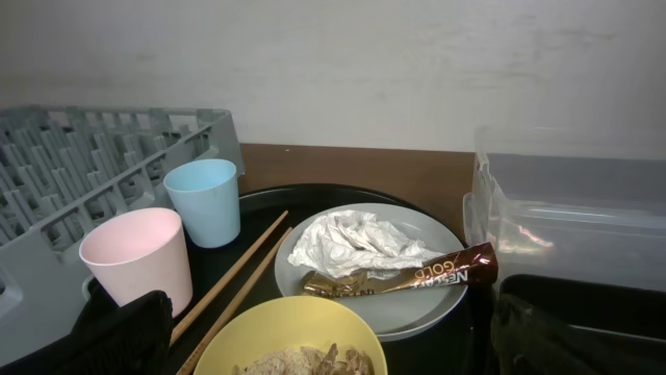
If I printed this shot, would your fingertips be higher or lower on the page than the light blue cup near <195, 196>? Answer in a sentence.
In the shot, the fingertips appear lower than the light blue cup near <195, 196>.
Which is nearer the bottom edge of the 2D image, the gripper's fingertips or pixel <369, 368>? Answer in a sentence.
Pixel <369, 368> is nearer the bottom of the 2D image than the gripper's fingertips.
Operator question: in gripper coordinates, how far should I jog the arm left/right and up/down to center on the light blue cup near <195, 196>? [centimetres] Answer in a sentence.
To line the gripper up with the light blue cup near <195, 196> in its own frame, it should move 13.5 cm to the left and 7.6 cm down.
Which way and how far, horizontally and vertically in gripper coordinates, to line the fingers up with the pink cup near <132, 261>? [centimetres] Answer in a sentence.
Aligning the claw with the pink cup near <132, 261> in the gripper frame takes 14.4 cm to the left and 7.9 cm down.
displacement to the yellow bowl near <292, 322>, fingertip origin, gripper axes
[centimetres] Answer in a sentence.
Shift 2.9 cm to the left, 12.8 cm down and 11.7 cm forward.
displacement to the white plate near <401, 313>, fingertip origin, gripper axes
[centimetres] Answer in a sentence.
Shift 6.1 cm to the right, 15.0 cm down and 15.0 cm forward.
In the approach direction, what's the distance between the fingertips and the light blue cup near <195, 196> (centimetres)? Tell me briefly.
Around 22.6 cm to go.
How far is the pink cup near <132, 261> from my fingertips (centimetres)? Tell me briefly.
roughly 20.7 cm
